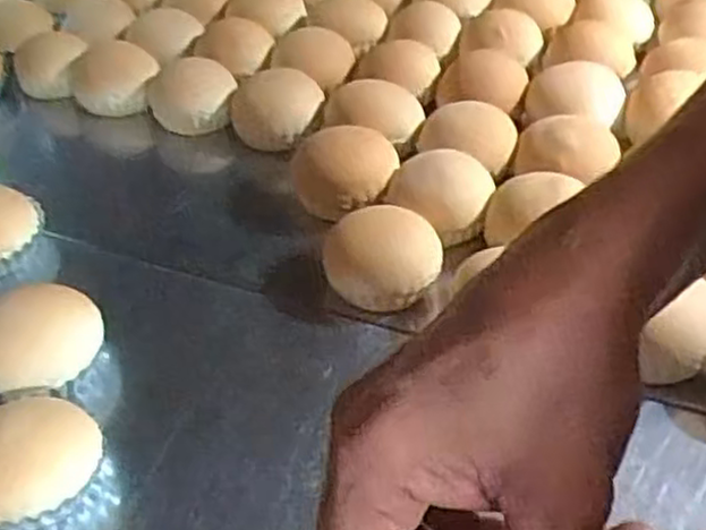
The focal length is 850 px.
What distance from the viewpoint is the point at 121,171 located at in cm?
88.4

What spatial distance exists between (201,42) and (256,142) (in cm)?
17.5

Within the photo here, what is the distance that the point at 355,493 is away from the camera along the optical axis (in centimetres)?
23.3

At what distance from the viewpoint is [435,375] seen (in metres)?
0.24

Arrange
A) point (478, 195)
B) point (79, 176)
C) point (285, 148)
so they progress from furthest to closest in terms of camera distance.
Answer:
point (79, 176)
point (285, 148)
point (478, 195)

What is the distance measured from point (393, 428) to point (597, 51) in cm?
75.8

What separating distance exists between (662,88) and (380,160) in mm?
292

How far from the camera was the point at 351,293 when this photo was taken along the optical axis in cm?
66.0

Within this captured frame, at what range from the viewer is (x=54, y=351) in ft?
1.93

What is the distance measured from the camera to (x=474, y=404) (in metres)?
0.23

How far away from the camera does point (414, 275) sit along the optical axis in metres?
0.65

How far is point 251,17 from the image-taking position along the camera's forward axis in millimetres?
913

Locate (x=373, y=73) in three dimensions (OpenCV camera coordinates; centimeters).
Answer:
(2.1, -19.5, 86.3)

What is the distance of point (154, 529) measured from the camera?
54.0cm

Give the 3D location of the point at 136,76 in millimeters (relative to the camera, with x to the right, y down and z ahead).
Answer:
(-219, -191, 851)

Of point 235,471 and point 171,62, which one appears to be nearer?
point 235,471

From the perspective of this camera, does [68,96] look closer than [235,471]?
No

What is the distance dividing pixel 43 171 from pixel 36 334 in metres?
0.36

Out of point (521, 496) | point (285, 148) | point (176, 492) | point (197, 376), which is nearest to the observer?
point (521, 496)

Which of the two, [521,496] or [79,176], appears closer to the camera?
[521,496]

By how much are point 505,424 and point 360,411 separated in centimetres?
4.2

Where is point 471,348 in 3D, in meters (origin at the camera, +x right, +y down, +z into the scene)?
(0.033, 0.023, 0.236)

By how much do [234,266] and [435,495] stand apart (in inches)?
19.28
